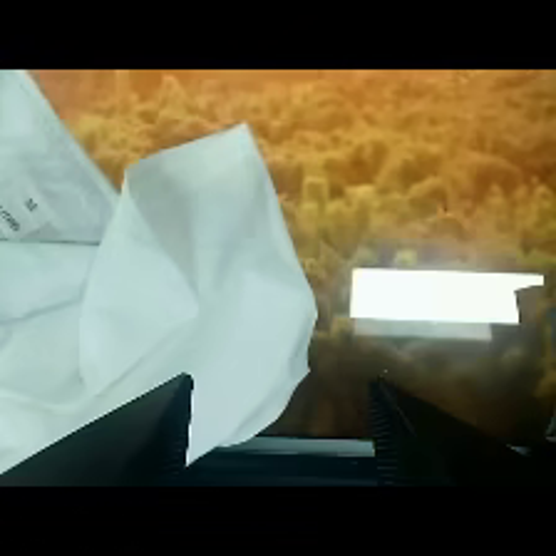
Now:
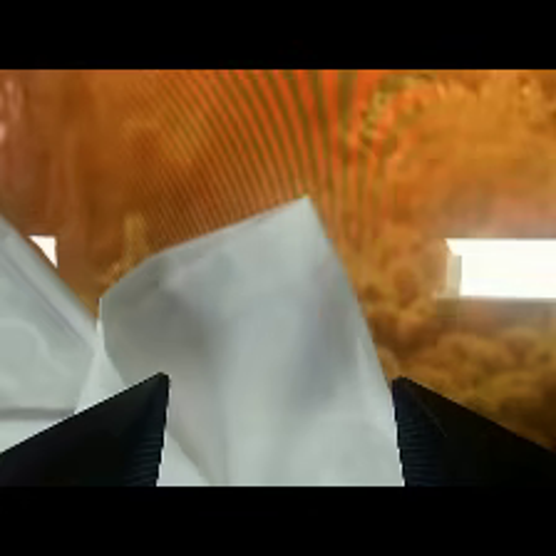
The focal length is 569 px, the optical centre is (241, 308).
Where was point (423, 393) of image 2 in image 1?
on the gripper
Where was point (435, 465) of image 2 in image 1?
on the gripper
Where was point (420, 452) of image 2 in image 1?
on the gripper
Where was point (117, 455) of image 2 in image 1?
on the gripper
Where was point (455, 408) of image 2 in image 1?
on the gripper
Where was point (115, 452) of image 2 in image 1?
on the gripper
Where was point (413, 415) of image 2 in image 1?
on the gripper
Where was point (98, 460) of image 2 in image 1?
on the gripper
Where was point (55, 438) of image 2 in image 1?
on the gripper
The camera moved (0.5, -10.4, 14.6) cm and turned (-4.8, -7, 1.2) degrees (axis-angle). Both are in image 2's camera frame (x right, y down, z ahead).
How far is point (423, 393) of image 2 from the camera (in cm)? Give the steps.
Same point in image 1: it moves with the camera, so can't triangulate
Depth: about 15.2 cm
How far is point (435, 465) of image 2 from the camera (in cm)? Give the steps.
Same point in image 1: it moves with the camera, so can't triangulate
Depth: about 14.1 cm
